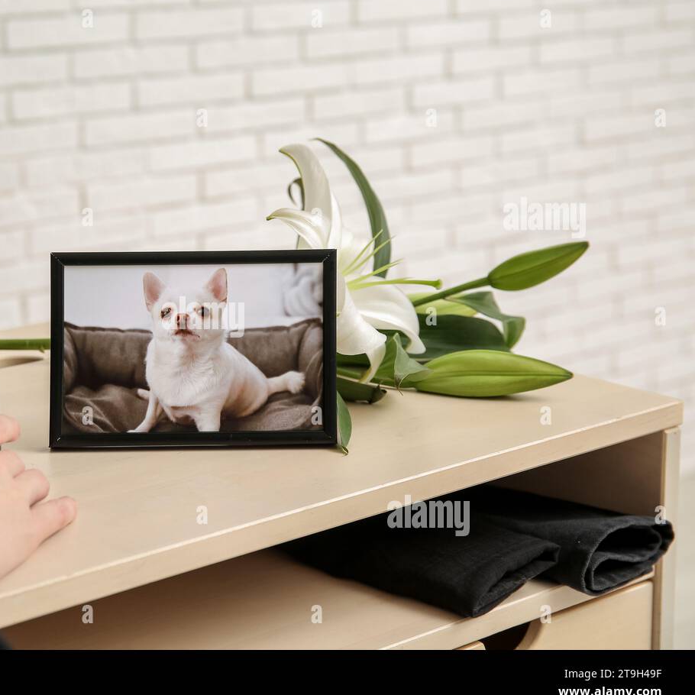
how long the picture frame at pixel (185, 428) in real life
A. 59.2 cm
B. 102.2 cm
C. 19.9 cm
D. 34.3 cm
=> C. 19.9 cm
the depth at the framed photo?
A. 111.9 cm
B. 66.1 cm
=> A. 111.9 cm
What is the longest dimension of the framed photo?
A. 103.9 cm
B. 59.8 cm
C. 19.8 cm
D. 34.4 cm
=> C. 19.8 cm
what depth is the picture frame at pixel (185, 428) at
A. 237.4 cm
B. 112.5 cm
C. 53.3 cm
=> B. 112.5 cm
